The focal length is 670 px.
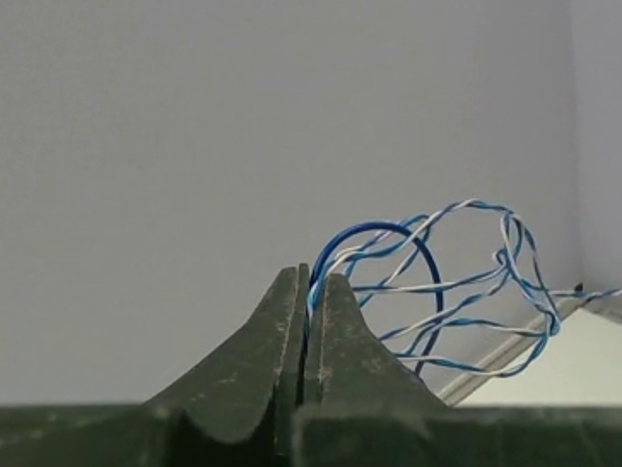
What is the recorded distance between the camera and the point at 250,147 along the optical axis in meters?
0.684

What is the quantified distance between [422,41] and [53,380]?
0.534m

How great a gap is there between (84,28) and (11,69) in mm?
68

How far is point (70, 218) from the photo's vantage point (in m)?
0.603

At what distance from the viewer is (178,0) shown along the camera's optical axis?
0.594m

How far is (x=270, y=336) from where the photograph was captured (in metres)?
0.103

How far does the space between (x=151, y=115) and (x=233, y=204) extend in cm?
12.8

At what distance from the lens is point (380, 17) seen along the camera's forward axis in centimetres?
72.5

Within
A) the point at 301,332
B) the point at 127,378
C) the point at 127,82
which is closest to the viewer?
the point at 301,332

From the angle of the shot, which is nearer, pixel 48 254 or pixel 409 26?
pixel 48 254

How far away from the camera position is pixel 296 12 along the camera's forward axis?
0.665m

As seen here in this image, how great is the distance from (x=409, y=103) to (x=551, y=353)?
45.4cm

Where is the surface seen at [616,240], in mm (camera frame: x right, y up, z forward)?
(478, -11, 1025)

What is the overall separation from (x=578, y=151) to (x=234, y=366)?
1022 mm

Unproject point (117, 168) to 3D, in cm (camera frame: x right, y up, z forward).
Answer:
(-17.5, 5.9, 61.1)

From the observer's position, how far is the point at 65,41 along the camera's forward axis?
1.816 feet

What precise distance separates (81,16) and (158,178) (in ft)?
0.522

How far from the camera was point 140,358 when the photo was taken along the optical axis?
2.249ft

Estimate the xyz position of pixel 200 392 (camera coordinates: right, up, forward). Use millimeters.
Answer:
(-13, -19, 83)

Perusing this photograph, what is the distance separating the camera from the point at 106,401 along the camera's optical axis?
67.8 cm

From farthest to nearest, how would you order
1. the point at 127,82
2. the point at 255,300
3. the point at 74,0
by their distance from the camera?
the point at 255,300, the point at 127,82, the point at 74,0

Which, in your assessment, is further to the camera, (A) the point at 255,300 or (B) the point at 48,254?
(A) the point at 255,300
